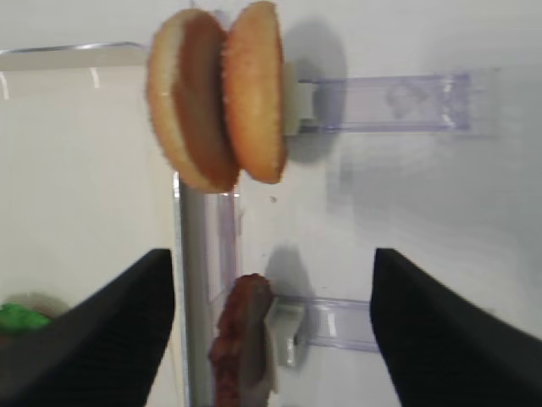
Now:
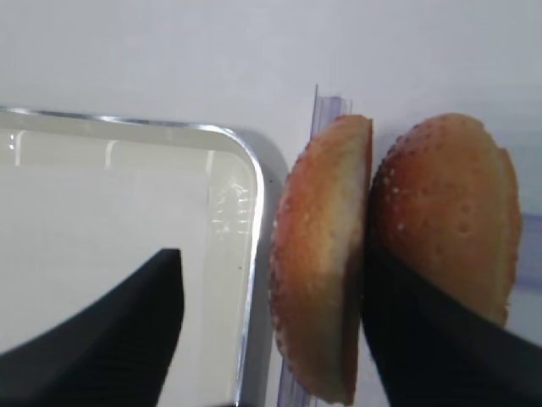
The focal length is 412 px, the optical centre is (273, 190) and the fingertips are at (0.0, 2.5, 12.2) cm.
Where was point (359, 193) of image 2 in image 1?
[176, 45]
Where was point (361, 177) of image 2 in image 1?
[180, 38]
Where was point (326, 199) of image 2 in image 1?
[160, 52]
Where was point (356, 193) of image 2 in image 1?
[174, 45]
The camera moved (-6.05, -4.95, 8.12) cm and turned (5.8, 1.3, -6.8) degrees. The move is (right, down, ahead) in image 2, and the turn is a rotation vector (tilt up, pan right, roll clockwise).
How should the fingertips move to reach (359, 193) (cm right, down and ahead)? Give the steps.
In image 1: (176, 45)
Lens distortion: small
With the camera's turn undone = (176, 45) rotated by (-5.8, -1.3, 6.8) degrees = (184, 79)
Parallax in x = 184 - 359 = -175 px
Pixels from centre = 184 - 273 = -89 px
Depth = (focal length * move right - pixels from centre * move ahead) / parallax = (412 * (-6.05) - (-89) * 8.12) / (-175) = (-2492.6 - (-722.68)) / (-175) = -1769.92 / (-175) = 10.1 cm
Right of the camera = (x - centre x) * depth / focal length = (359 - 273) * 10.1 / 412 = 2.1 cm
Down from the camera = (y - centre y) * depth / focal length = (193 - 190) * 10.1 / 412 = 0.1 cm
Offset = (right, down, depth) - fingertips = (2.1, 0.1, 10.1) - (0.0, 2.5, 12.2) = (2.1, -2.4, -2.1) cm
If I closed now, would that point be between the fingertips? no
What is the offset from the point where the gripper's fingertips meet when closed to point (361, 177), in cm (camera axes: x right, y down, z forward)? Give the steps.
In image 1: (180, 38)
Lens distortion: small
With the camera's turn undone = (180, 38) rotated by (-5.8, -1.3, 6.8) degrees = (189, 73)
Parallax in x = 189 - 361 = -172 px
Pixels from centre = 189 - 273 = -84 px
Depth = (focal length * move right - pixels from centre * move ahead) / parallax = (412 * (-6.05) - (-84) * 8.12) / (-172) = (-2492.6 - (-682.08)) / (-172) = -1810.52 / (-172) = 10.5 cm
Right of the camera = (x - centre x) * depth / focal length = (361 - 273) * 10.5 / 412 = 2.2 cm
Down from the camera = (y - centre y) * depth / focal length = (177 - 190) * 10.5 / 412 = -0.3 cm
Offset = (right, down, depth) - fingertips = (2.2, -0.3, 10.5) - (0.0, 2.5, 12.2) = (2.2, -2.8, -1.7) cm
If I closed now, would that point be between the fingertips? no
